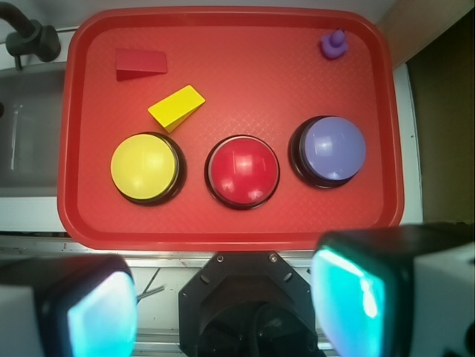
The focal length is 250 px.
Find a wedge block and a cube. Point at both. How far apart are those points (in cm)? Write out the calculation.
Wedge block: pixel (140, 63), depth: about 29.8 cm
Cube: pixel (177, 106), depth: about 28.3 cm
Difference in the image plane: about 7.8 cm
Depth difference = 29.8 - 28.3 = 1.5 cm
Total distance = sqrt(difference in the image plane^2 + depth difference^2) = sqrt(7.8^2 + 1.5^2) = 7.9 cm
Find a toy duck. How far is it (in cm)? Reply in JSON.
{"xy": [334, 45], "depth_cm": 29.7}
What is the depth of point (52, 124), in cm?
30.5
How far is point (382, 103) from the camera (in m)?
0.303
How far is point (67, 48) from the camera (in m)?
0.312
